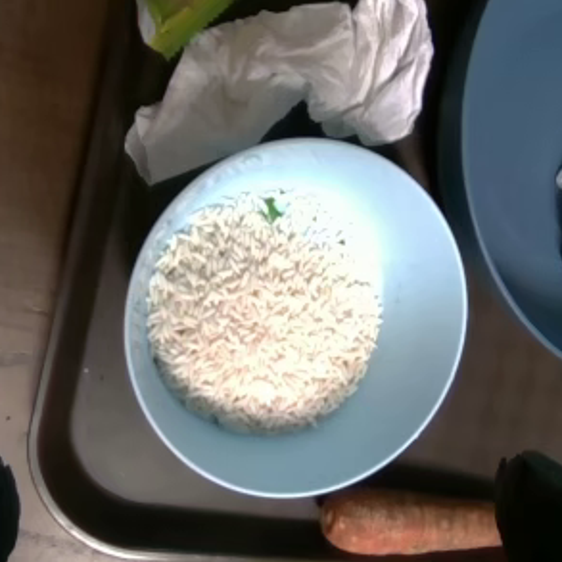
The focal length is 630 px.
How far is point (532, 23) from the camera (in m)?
0.27
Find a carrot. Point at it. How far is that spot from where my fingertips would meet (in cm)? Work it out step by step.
Where the fingertips would meet: at (246, 486), depth ≈ 9.5 cm
Carrot: at (376, 522), depth ≈ 24.7 cm
Forward = object depth - fingertip depth = 24.7 - 9.5 = 15.2 cm
Right of the fingertips ≈ 5.0 cm
Down from the fingertips ≈ 6.8 cm
Straight-line distance = √(forward² + right² + down²) = √(15.2² + 5.0² + 6.8²) = 17.4 cm
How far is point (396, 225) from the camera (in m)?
0.23
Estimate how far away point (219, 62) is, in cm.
21.6
